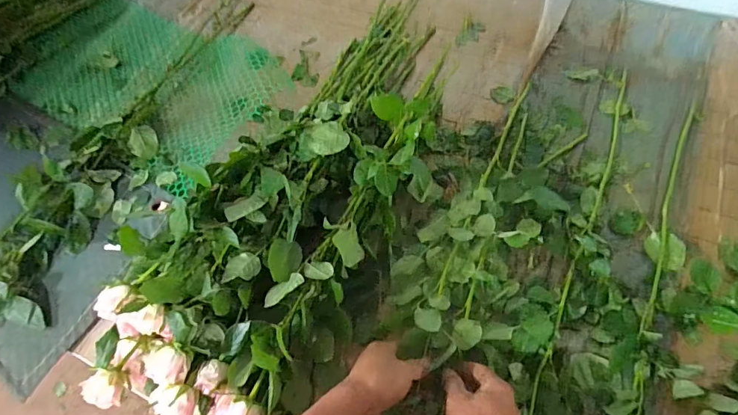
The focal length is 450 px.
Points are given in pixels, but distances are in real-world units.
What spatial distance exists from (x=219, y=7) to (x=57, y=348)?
2.333 ft

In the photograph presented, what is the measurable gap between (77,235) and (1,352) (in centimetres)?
18.2

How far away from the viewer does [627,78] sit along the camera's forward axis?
75.7 centimetres

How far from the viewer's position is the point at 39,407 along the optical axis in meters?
1.264

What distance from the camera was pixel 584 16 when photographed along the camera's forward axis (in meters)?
0.833

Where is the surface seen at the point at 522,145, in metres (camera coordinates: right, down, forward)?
(0.243, -0.100, 0.716)

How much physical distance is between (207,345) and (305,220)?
0.668ft

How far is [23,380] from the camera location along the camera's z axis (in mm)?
594

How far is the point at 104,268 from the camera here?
666 mm

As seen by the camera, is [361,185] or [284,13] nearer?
[361,185]

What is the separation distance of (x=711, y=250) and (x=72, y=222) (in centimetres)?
91.8

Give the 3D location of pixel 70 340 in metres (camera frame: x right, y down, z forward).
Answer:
(-0.413, 0.183, 0.624)

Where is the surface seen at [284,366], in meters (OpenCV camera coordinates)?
(-0.098, 0.185, 0.532)

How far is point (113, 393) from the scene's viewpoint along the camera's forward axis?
0.539 m

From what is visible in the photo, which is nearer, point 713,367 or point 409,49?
point 713,367

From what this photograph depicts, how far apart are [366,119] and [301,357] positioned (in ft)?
1.252

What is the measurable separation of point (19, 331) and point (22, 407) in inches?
34.04

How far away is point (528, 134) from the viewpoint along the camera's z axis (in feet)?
2.383

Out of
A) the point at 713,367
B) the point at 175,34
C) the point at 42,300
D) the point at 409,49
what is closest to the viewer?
the point at 713,367

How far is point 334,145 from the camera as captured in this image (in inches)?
24.81

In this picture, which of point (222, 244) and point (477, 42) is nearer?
point (222, 244)

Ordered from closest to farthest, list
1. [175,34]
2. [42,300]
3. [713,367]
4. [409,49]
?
1. [713,367]
2. [42,300]
3. [409,49]
4. [175,34]

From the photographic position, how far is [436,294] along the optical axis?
580 millimetres
